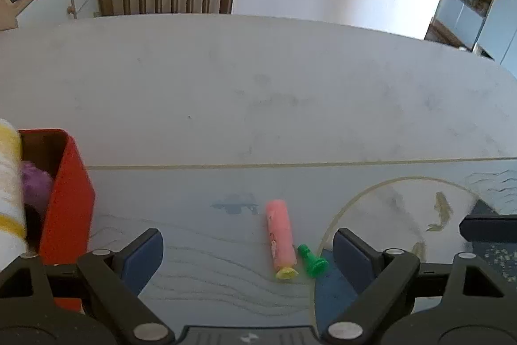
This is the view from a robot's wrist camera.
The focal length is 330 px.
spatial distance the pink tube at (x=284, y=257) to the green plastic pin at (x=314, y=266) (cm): 2
